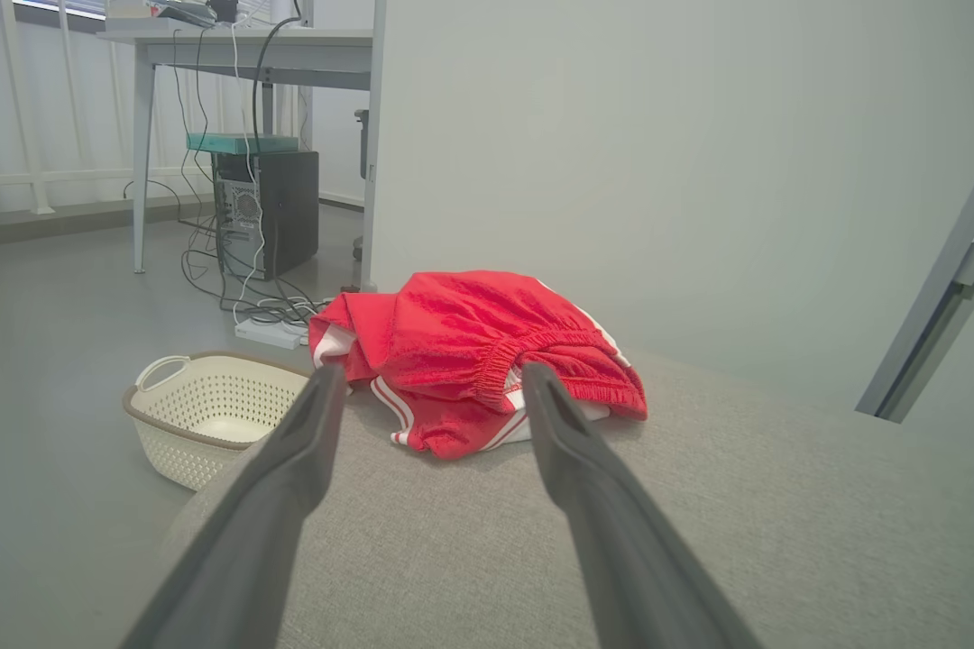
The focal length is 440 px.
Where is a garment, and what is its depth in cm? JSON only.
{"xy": [477, 355], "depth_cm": 29.3}
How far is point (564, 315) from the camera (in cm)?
36.4
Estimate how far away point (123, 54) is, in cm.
175.8
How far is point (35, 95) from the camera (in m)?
1.521
